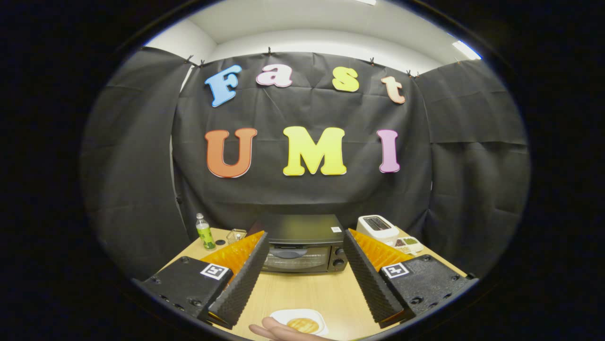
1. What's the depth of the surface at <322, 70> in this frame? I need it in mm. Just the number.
839
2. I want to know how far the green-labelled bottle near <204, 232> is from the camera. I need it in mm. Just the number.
484
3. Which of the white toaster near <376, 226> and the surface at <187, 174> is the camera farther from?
surface at <187, 174>
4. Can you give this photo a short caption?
A two-jawed gripper faces a tabletop with an oven, beneath colourful letters spelling "Fast UMI" on a black curtain.
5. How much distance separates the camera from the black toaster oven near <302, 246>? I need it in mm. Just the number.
393
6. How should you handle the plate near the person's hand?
Keep it level so the food doesn't slide off, and wait until the hand is clear before you move in.
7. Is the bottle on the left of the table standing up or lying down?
Standing upright
